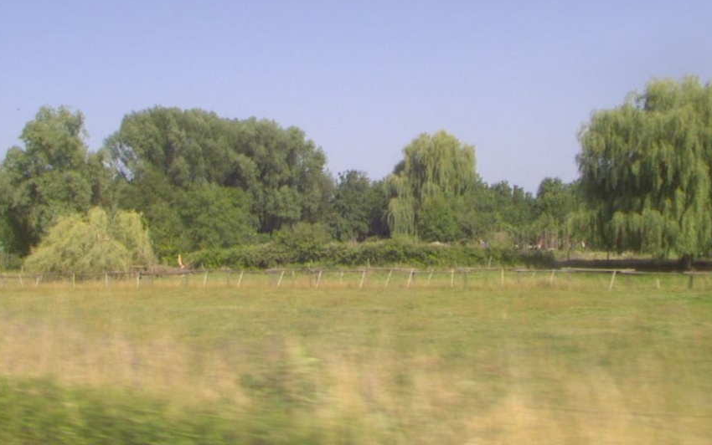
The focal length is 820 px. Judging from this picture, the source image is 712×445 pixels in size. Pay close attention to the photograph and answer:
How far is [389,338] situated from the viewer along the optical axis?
25.0 meters

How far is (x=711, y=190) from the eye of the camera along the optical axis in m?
55.5

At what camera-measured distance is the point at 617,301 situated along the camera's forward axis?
3754 centimetres

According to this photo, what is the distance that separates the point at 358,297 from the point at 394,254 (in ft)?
92.4

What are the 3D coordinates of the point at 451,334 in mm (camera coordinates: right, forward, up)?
(3037, 26184, -3455)

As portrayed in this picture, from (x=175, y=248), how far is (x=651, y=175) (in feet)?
145

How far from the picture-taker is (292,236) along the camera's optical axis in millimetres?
73852

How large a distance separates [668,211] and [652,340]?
3545cm

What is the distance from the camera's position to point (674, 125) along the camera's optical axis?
5554cm

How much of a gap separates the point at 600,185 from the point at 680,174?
6.70 meters

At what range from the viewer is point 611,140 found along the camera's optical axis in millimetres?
59234

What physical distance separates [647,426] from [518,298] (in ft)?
100

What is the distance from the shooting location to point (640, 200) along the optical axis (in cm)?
5790

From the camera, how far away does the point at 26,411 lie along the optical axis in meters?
6.04

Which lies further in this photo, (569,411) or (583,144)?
(583,144)

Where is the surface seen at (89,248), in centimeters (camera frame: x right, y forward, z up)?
(-2278, 6962, -218)

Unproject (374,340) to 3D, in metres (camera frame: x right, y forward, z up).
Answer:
(0.55, 24.31, -3.40)

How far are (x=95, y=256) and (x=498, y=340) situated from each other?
5016cm

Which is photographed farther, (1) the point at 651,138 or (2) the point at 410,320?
(1) the point at 651,138

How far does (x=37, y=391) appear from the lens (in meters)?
6.13

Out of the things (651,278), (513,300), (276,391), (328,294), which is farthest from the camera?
(651,278)

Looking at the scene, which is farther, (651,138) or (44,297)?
(651,138)

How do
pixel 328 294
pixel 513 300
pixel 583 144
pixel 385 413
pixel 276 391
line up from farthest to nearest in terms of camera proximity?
pixel 583 144, pixel 328 294, pixel 513 300, pixel 385 413, pixel 276 391
